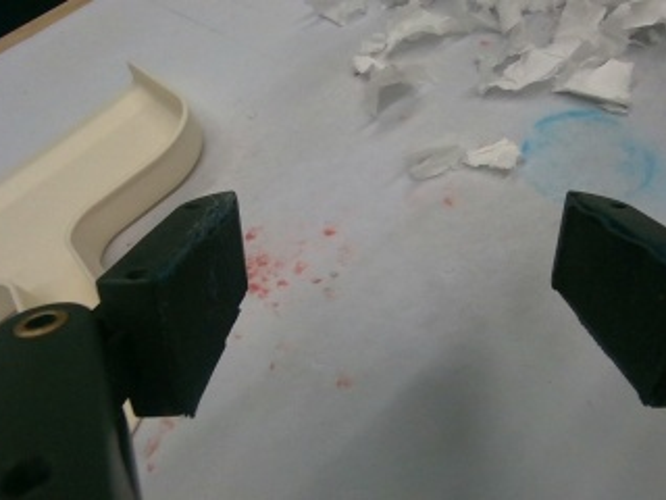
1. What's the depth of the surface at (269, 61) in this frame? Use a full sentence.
The depth of the surface at (269, 61) is 254 mm.
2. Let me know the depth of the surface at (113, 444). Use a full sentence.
The surface at (113, 444) appears at a camera distance of 54 mm.
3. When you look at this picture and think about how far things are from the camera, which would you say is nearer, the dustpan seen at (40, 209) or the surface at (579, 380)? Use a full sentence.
Between the dustpan seen at (40, 209) and the surface at (579, 380), the lens is nearest to the surface at (579, 380).
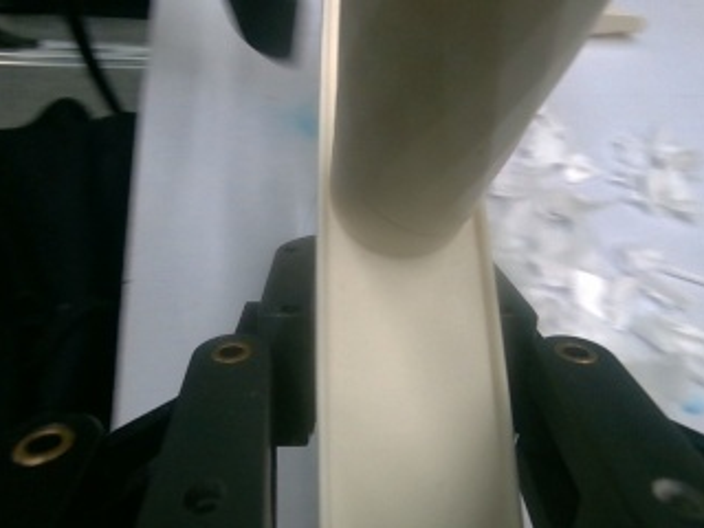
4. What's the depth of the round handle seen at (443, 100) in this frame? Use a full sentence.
The depth of the round handle seen at (443, 100) is 63 mm.
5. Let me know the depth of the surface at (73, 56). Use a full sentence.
The surface at (73, 56) appears at a camera distance of 1224 mm.
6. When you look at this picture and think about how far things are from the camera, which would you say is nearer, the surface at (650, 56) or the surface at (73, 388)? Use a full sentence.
Between the surface at (650, 56) and the surface at (73, 388), the lens is nearest to the surface at (73, 388).
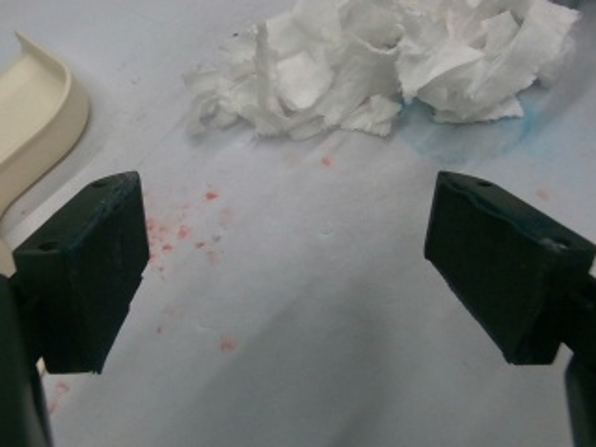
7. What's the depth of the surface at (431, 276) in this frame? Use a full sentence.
The depth of the surface at (431, 276) is 125 mm.
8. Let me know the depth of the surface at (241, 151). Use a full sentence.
The surface at (241, 151) appears at a camera distance of 163 mm.
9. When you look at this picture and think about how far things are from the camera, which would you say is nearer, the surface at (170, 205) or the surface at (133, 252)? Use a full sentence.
Between the surface at (170, 205) and the surface at (133, 252), the lens is nearest to the surface at (133, 252).
